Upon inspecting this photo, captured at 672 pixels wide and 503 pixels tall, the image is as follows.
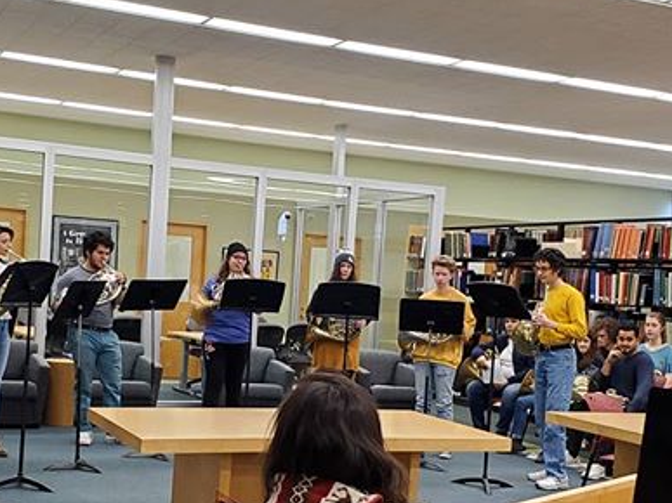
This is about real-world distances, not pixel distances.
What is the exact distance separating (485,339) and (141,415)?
6.67 m

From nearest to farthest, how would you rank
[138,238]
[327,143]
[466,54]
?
1. [466,54]
2. [138,238]
3. [327,143]

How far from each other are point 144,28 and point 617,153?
7364 millimetres

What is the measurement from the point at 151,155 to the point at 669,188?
10.6 metres

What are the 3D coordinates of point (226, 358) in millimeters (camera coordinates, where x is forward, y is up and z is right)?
(6865, -746, -764)

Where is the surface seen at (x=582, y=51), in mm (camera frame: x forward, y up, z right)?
(7713, 1502, 1849)

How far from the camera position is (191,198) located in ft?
33.2

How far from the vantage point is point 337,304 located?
6654mm

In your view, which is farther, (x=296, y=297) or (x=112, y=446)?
(x=296, y=297)

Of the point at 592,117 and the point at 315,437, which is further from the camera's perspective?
the point at 592,117

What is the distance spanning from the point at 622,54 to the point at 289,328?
13.7 ft

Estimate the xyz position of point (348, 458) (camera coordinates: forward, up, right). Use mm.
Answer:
(1788, -377, 22)

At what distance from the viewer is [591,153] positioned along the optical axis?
43.4ft

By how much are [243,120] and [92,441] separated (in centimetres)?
592

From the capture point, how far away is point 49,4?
23.7 feet

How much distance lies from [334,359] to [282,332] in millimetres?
2825

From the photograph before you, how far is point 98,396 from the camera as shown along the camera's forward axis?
7600 mm

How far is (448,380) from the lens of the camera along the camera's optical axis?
709cm

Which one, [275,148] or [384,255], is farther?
[275,148]

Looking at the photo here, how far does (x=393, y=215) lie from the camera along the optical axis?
1048 centimetres

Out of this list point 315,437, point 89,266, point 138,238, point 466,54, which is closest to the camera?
point 315,437

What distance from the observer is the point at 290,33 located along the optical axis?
7.82 metres

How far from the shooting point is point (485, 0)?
6.59 metres
